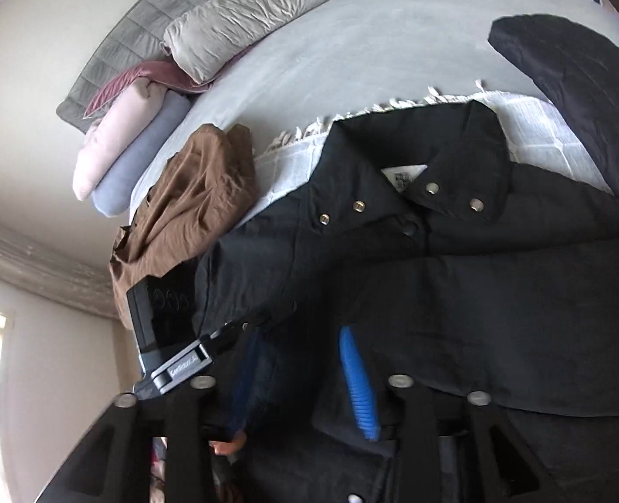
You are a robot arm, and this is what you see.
farther of the black jacket at (497, 287) and the grey bed at (345, 52)	The grey bed.
the point at (344, 200) camera range	28.5 cm.
the point at (386, 341) depth	20.9 cm.
farther one between the point at (391, 85) and the point at (123, 175)	The point at (123, 175).
the point at (509, 254) distance to camera	17.0 cm.
depth order the point at (403, 381) vs the point at (343, 188) - farther	The point at (343, 188).
